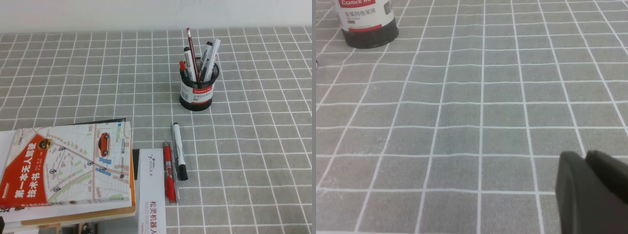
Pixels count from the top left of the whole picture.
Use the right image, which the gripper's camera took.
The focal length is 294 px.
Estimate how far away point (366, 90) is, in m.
0.368
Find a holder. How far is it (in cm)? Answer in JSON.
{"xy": [364, 21], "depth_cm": 41.9}
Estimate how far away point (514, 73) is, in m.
0.375
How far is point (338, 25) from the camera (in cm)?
50.8
